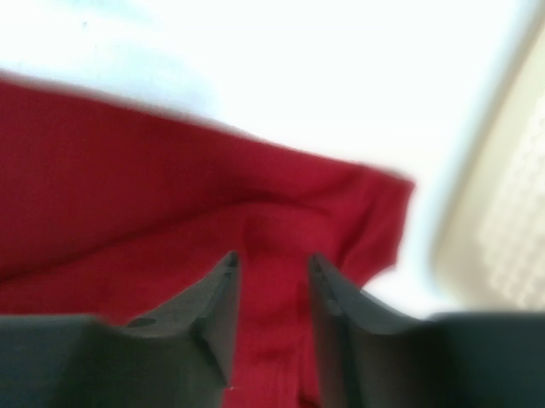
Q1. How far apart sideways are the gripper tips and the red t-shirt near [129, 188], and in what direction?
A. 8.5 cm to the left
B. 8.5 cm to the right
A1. A.

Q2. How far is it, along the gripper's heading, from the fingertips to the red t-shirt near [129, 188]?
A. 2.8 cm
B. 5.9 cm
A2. B.

